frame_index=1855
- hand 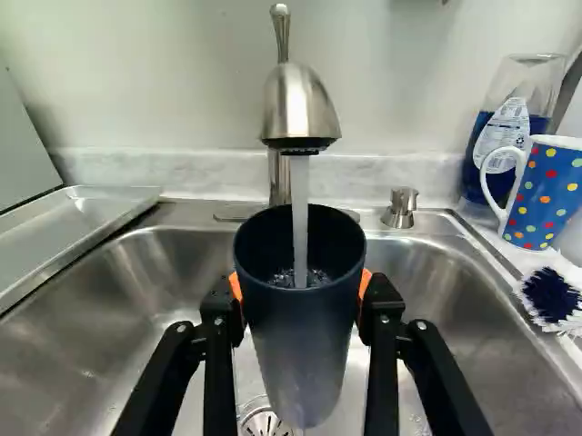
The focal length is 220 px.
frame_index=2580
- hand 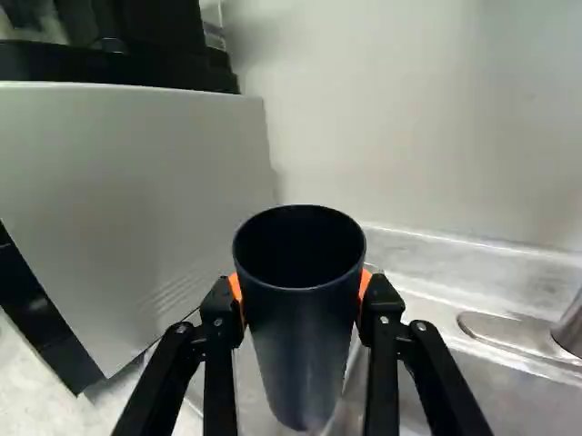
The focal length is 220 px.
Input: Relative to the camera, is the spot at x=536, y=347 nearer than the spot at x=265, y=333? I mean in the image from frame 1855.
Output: nope
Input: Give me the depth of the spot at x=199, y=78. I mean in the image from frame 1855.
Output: Approximately 15.2 inches.
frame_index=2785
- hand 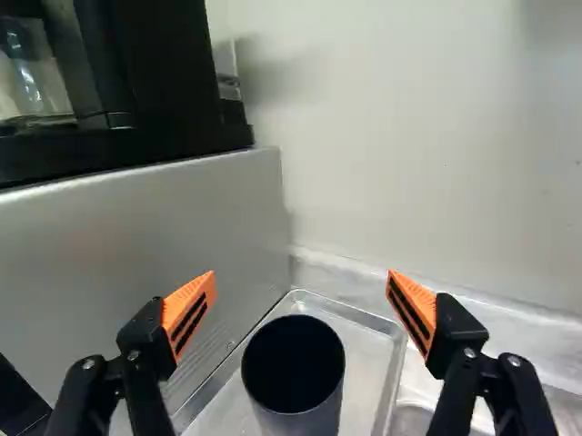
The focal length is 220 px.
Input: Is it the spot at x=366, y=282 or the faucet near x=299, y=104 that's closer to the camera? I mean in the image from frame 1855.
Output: I'd say the faucet near x=299, y=104.
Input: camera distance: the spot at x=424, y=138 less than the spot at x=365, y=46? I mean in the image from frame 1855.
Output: nope
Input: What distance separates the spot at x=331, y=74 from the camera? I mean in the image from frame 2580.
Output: 14.8 inches from the camera.
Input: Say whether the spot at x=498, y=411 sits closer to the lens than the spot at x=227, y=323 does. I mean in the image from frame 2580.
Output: nope
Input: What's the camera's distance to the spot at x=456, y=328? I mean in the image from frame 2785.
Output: Roughly 4.0 inches.
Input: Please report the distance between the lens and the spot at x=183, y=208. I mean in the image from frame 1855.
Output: That's 16.8 inches.
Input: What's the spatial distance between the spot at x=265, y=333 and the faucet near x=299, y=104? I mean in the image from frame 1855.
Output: Best guess: 4.7 inches.
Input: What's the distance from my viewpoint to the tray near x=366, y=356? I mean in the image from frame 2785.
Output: I'd estimate 14.1 inches.
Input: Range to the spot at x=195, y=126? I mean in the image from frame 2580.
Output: About 11.1 inches.
